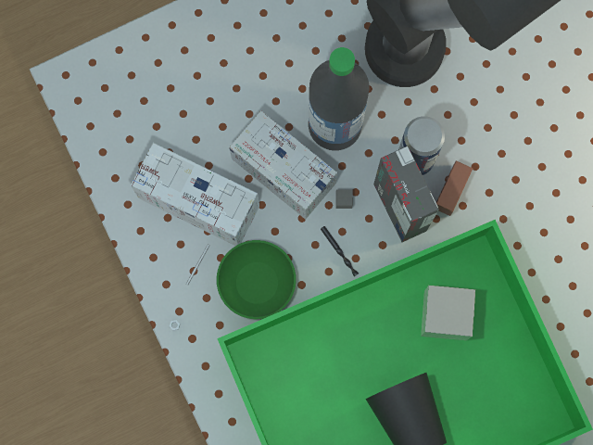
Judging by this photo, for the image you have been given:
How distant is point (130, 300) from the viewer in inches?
99.37

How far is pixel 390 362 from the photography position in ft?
5.795

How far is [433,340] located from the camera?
1771mm

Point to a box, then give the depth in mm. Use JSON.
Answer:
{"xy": [195, 195], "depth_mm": 1718}

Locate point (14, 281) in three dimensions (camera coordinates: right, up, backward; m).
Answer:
(-0.548, -0.114, -2.531)

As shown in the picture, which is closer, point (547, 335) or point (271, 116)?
point (547, 335)

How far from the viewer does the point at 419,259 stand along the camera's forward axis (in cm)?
173.9

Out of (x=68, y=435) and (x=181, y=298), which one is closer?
(x=181, y=298)

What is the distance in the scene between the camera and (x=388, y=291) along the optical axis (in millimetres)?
1783

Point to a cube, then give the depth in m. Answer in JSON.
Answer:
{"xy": [344, 198], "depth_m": 1.787}

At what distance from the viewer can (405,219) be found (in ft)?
5.512

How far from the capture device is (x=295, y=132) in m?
1.827

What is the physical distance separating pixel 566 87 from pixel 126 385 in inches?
42.83

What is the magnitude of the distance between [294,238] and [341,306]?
11.4 cm

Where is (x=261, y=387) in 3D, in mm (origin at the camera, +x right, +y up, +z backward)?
(-47, -224, -1760)

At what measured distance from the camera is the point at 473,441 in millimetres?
1747

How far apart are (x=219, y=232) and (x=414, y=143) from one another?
11.32 inches

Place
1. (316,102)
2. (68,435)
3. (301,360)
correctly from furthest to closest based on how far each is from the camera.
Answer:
1. (68,435)
2. (301,360)
3. (316,102)

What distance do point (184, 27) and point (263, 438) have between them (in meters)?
0.596
